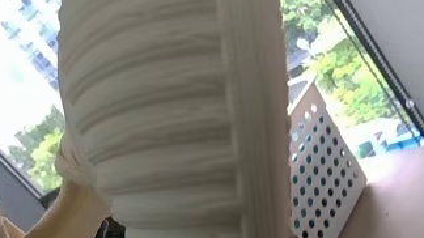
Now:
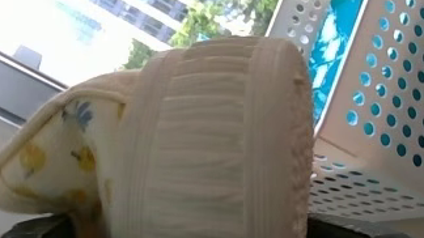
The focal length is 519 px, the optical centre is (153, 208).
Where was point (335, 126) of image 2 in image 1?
out of view
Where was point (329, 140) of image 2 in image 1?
out of view
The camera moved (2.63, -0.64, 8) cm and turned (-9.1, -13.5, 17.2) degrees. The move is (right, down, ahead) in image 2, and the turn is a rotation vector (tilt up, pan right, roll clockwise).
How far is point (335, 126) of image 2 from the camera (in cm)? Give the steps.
Same point in image 1: out of view, so can't triangulate
Depth by eye ≈ 34.6 cm
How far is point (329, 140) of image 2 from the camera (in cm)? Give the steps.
Same point in image 1: out of view, so can't triangulate
Depth by eye ≈ 34.5 cm
